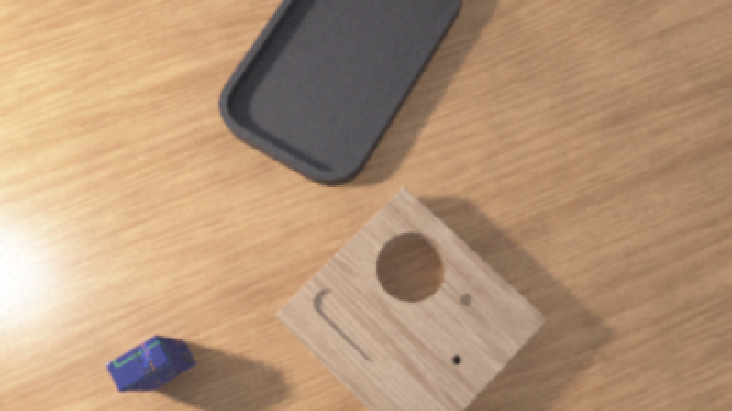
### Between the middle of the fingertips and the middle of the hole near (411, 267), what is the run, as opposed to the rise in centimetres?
10.0

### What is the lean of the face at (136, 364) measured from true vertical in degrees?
90

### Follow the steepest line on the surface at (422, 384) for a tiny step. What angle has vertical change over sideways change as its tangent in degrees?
0

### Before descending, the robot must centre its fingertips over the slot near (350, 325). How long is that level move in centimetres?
7.2

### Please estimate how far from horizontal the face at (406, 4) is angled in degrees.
0

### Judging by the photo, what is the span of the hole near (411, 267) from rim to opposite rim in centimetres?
4.9

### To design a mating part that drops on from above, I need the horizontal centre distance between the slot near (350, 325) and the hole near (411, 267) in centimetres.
5.8

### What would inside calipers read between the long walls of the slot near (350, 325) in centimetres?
1.9

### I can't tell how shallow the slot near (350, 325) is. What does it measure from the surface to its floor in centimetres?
0.3

